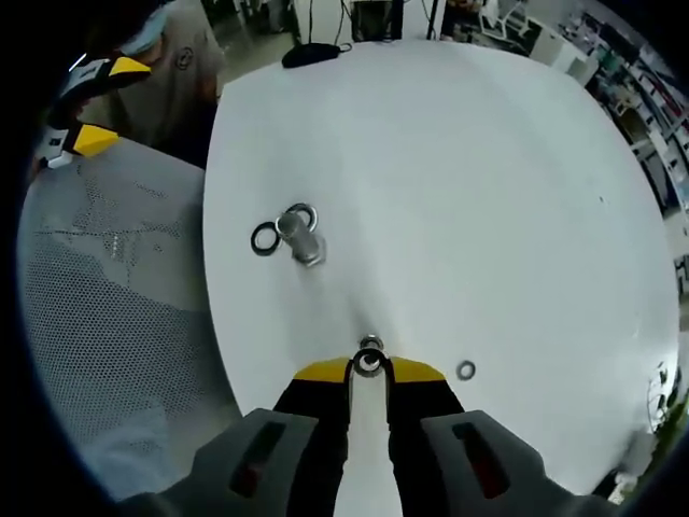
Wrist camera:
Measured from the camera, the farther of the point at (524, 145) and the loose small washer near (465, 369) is the point at (524, 145).
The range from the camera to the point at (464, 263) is 200 mm.
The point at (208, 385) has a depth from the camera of 195 mm.
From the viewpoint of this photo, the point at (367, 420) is 169 mm away.
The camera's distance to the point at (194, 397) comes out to 170 mm.
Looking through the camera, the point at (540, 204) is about 212 mm away.
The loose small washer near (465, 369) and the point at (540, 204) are 218 mm apart.
